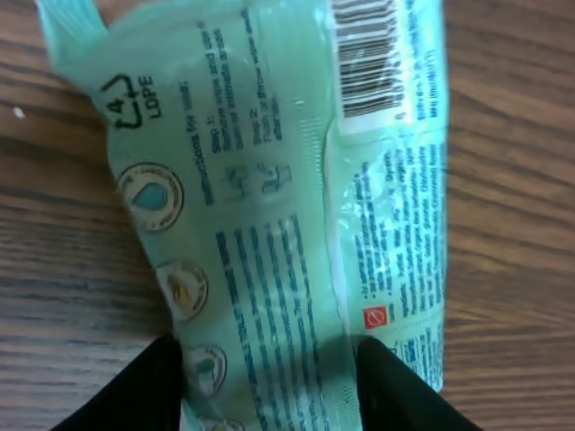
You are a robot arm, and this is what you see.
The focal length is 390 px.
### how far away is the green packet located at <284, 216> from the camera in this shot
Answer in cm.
About 8 centimetres

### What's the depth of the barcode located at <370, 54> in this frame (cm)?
About 8 centimetres

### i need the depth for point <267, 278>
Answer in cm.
About 8 centimetres

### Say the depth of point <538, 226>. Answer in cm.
About 13 centimetres

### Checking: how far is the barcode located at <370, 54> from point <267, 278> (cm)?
About 5 centimetres

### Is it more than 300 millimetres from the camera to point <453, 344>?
No

